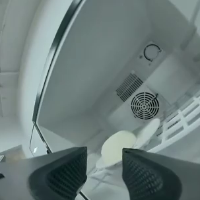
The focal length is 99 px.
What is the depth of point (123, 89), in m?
0.31
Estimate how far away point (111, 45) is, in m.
0.19
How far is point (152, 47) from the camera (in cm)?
23.3
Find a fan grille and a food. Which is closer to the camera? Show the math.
Fan grille: at (143, 105), depth ≈ 27.0 cm
Food: at (118, 145), depth ≈ 17.5 cm
Comparison: 17.5 < 27.0
Answer: food
